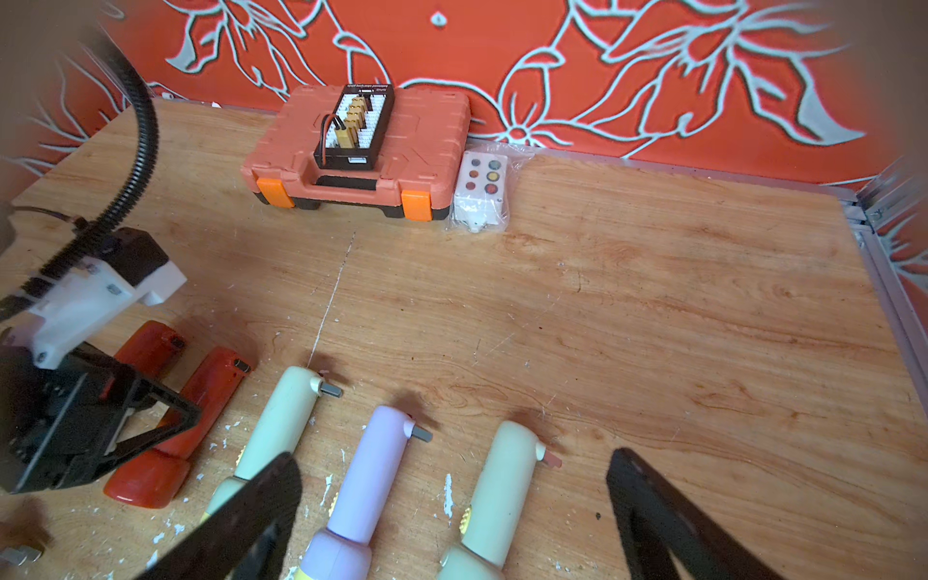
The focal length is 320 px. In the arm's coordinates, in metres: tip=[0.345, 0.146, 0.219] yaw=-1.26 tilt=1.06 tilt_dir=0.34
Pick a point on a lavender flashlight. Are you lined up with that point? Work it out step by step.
Lavender flashlight: at (336, 558)
Spot straight below the gripper: (469, 499)
Gap right in the image: about -0.090 m
Gap up in the image: about -0.032 m
Image right, in the arm's axes = (cos(yaw), sin(yaw)) = (cos(-1.26), sin(-1.26)) = (0.306, -0.952)
Image up, in the arm's axes = (-sin(yaw), cos(yaw)) = (0.952, 0.306)
Move = gap right * image right + gap up * image up = -0.090 * (0.306, -0.952) + (-0.032) * (0.952, 0.306) = (-0.058, 0.076) m
Target = tip + move = (0.345, 0.146) + (-0.058, 0.076) = (0.287, 0.222) m
Distance to move = sqrt((-0.058)^2 + 0.076^2) = 0.096 m
Lined up (within 0.02 m)? 0.096 >= 0.02, so no
